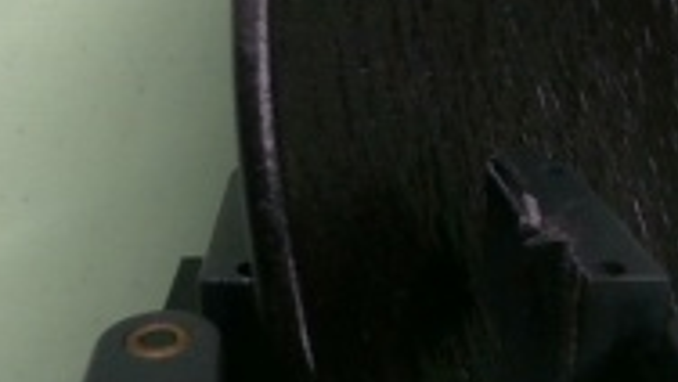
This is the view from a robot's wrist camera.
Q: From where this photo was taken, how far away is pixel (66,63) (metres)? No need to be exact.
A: 0.13 metres
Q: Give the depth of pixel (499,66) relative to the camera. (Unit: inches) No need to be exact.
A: 5 inches
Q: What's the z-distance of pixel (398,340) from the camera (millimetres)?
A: 88 millimetres
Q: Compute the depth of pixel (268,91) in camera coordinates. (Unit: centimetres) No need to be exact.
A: 8 centimetres
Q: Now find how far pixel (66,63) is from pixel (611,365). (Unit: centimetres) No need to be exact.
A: 10 centimetres
